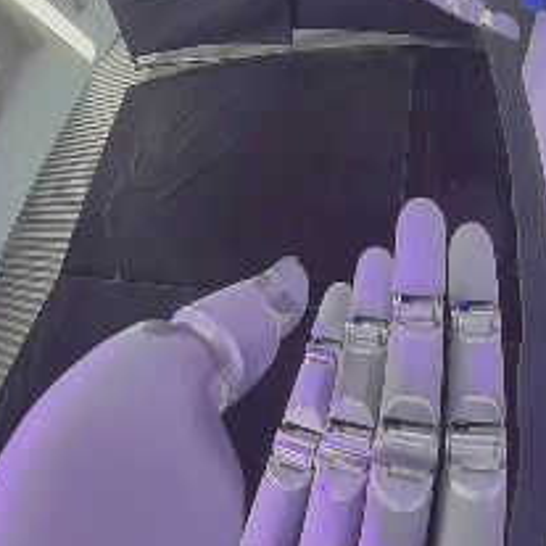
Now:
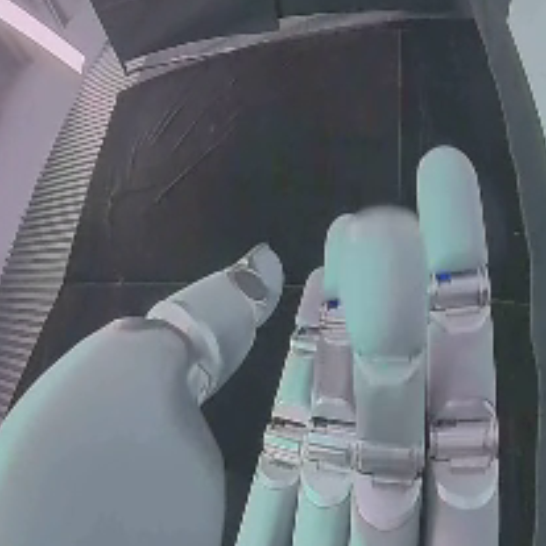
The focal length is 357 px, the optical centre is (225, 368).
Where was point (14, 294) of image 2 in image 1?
[10, 279]
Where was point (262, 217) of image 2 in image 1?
[265, 230]
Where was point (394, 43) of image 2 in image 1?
[406, 68]
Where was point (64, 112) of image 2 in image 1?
[72, 100]
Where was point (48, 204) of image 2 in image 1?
[50, 191]
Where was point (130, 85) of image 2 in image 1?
[140, 80]
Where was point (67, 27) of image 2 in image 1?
[80, 15]
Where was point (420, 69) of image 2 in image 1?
[431, 98]
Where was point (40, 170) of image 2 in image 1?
[45, 156]
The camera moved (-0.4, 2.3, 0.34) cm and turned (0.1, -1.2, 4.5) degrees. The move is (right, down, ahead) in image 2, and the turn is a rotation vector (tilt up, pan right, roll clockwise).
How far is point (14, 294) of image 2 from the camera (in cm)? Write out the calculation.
Same point in image 1: (10, 279)
Lens distortion: too large to triangulate
Depth by eye ≈ 123.6 cm
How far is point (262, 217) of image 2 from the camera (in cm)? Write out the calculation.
Same point in image 1: (265, 230)
Lens distortion: too large to triangulate
Depth by eye ≈ 82.9 cm
